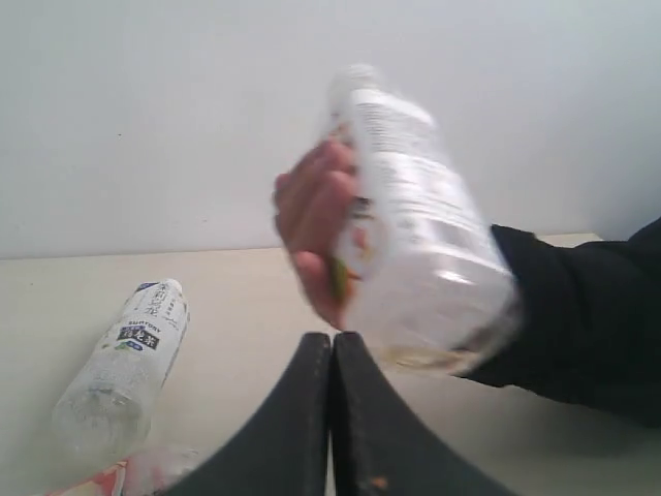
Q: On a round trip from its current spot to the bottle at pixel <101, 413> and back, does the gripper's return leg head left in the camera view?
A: no
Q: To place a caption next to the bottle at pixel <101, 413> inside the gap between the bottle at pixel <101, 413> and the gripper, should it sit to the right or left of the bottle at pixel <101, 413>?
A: right
